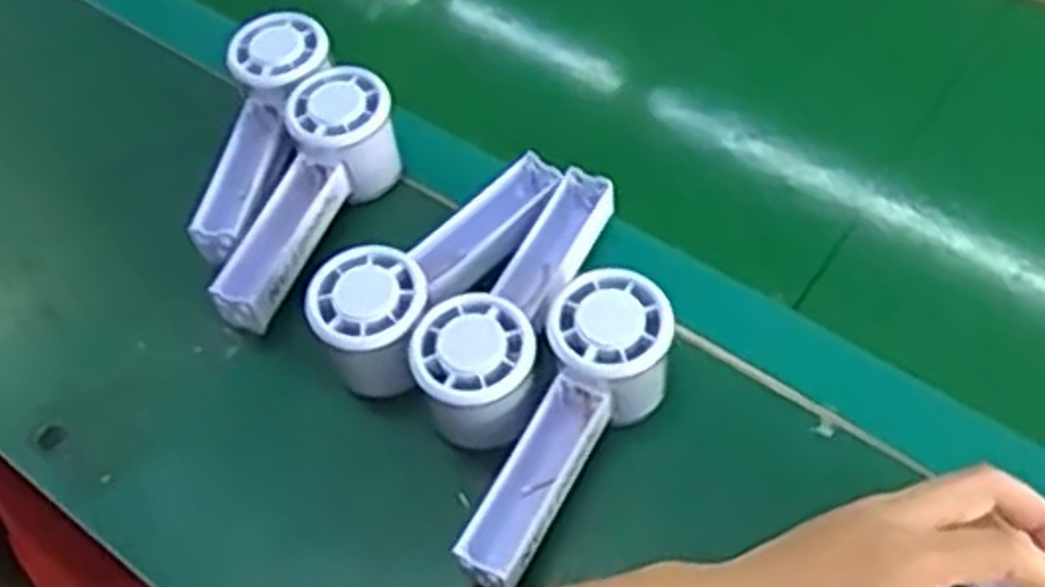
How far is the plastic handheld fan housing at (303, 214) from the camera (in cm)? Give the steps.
Opposite edges: (370, 71), (260, 336)
Physical span ≈ 15.9 cm
Apparent span = √((370 - 260)² + (336 - 71)²) = 287 px
Focal length ≈ 1110 px
Distance = focal length × physical span / apparent span = 1110 × 15.9 / 287 = 61.5 cm
